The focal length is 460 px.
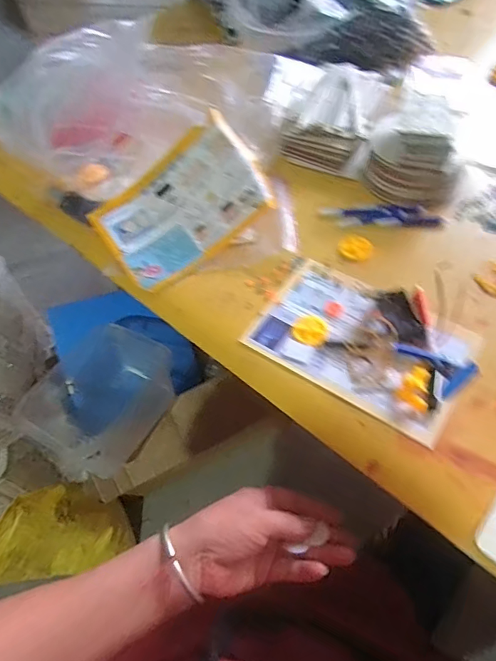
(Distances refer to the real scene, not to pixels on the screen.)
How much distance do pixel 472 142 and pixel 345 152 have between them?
17.2cm

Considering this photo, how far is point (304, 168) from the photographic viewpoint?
63.2 cm

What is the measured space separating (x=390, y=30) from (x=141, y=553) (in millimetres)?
821

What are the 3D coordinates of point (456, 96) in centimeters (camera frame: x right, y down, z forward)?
(32.2, -36.2, 70.4)

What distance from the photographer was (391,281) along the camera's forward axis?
0.506m

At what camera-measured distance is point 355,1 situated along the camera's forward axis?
703mm

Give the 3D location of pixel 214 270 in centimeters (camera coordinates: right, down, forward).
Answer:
(-4.0, -7.0, 53.2)

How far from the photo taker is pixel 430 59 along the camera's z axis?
754 mm

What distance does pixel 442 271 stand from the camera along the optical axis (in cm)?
51.1

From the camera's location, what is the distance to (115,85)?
0.632 meters

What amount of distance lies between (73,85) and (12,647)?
62.9cm

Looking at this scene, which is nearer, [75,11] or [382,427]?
[382,427]

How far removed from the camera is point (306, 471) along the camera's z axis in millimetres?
901

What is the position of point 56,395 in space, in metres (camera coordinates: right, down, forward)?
(-0.360, 0.123, 0.855)

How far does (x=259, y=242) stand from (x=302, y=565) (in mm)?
343

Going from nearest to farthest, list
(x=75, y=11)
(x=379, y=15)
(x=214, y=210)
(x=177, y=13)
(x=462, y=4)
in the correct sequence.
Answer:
(x=214, y=210) → (x=379, y=15) → (x=462, y=4) → (x=177, y=13) → (x=75, y=11)

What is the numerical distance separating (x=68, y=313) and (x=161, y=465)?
344 millimetres

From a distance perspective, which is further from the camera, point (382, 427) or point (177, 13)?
point (177, 13)

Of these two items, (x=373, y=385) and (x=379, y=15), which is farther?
(x=379, y=15)

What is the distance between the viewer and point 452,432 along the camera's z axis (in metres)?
0.407

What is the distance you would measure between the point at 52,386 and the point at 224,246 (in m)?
0.494

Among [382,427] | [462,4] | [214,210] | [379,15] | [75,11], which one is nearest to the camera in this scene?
[382,427]

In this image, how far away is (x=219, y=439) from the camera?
35.99 inches
